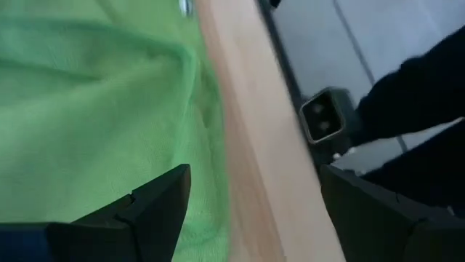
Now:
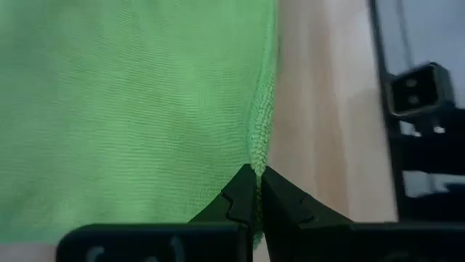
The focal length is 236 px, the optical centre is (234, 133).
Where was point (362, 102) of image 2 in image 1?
[280, 137]
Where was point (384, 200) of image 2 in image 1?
[322, 230]
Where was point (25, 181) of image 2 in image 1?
out of view
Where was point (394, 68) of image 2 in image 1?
[307, 88]
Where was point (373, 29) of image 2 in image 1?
[277, 56]
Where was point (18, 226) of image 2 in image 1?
out of view
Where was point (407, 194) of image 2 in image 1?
hidden
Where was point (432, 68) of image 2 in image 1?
[330, 93]
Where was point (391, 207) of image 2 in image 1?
[331, 234]
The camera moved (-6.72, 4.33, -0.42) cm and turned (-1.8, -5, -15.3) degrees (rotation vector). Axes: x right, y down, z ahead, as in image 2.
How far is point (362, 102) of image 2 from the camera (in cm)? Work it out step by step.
Match in image 1: (280, 137)
Lens distortion: small
With the camera's turn undone = (280, 137) rotated by (1.8, 5, 15.3) degrees = (300, 145)
Disparity in x = 300 - 362 = -62 px
Pixels from centre = 300 - 234 = 66 px
Depth = (focal length × move right - pixels from centre × move ahead) / disparity = (236 × (-6.72) - 66 × (-0.42)) / (-62) = (-1585.92 - (-27.72)) / (-62) = -1558.2 / (-62) = 25.1 cm
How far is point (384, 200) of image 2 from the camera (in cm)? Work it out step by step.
Match in image 1: (322, 230)
Lens distortion: small
With the camera's turn undone = (322, 230) rotated by (1.8, 5, 15.3) degrees = (316, 247)
Disparity in x = 316 - 384 = -68 px
Pixels from centre = 316 - 234 = 82 px
Depth = (focal length × move right - pixels from centre × move ahead) / disparity = (236 × (-6.72) - 82 × (-0.42)) / (-68) = (-1585.92 - (-34.44)) / (-68) = -1551.48 / (-68) = 22.8 cm
